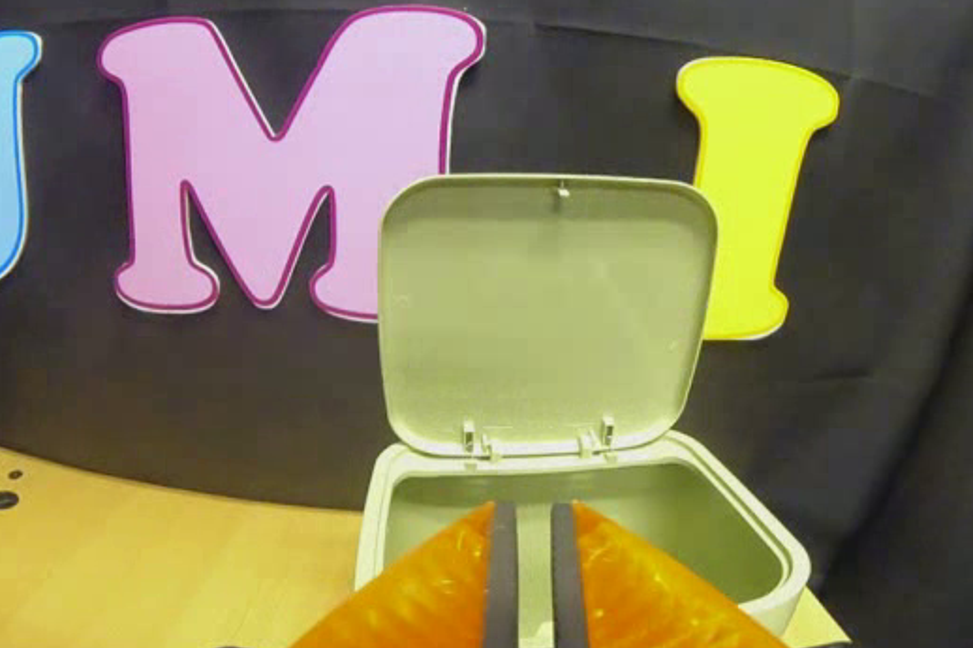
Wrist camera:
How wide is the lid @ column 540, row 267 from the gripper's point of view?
19.3 centimetres.
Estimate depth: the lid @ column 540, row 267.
33.6 centimetres.
